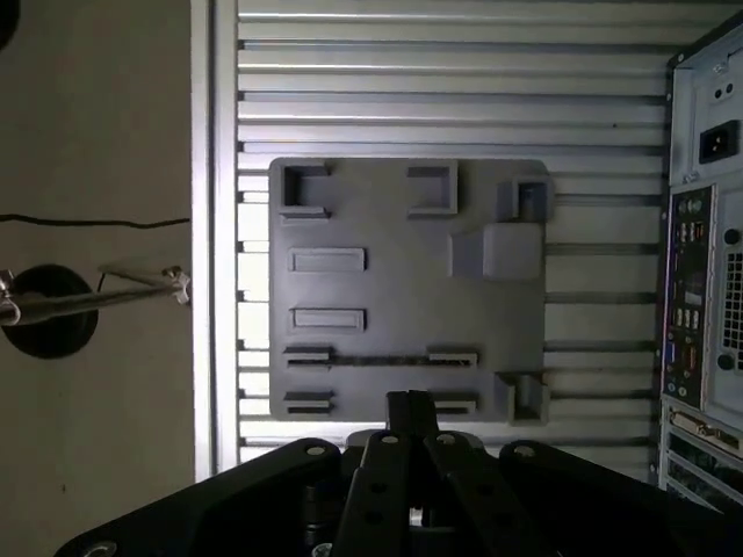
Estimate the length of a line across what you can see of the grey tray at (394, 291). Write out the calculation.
Physical size: about 21.7 cm
Edge pixels: (268, 290), (545, 290)
Apparent size = 545 - 268 = 277 px
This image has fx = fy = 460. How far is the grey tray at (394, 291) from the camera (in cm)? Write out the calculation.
Distance from the camera = focal length * physical size / apparent size = 460 * 21.7 / 277 = 36.0 cm
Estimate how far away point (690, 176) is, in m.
0.34
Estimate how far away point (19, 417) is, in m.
1.16
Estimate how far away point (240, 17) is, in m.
0.36
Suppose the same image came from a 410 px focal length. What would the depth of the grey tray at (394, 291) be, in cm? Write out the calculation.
Distance from the camera = focal length * physical size / apparent size = 410 * 21.7 / 277 = 32.1 cm
